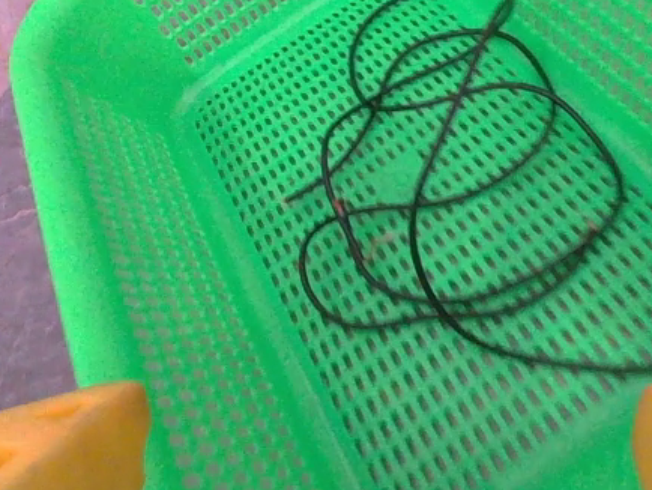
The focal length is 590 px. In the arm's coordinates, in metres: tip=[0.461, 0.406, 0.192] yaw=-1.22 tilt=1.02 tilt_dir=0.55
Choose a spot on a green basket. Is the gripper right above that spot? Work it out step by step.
Green basket: at (181, 87)
Going straight down, the gripper lands at: (523, 486)
Error right in the image: about -0.187 m
Error up in the image: about 0.230 m
Image right, in the arm's axes = (cos(yaw), sin(yaw)) = (cos(-1.22), sin(-1.22)) = (0.344, -0.939)
Image up, in the arm's axes = (-sin(yaw), cos(yaw)) = (0.939, 0.344)
Move = error right * image right + error up * image up = -0.187 * (0.344, -0.939) + 0.230 * (0.939, 0.344) = (0.152, 0.255) m
Goal = tip + move = (0.461, 0.406) + (0.152, 0.255) = (0.613, 0.661) m
Distance to move = sqrt(0.152^2 + 0.255^2) = 0.297 m
Lined up (within 0.02 m)? 0.297 >= 0.02, so no
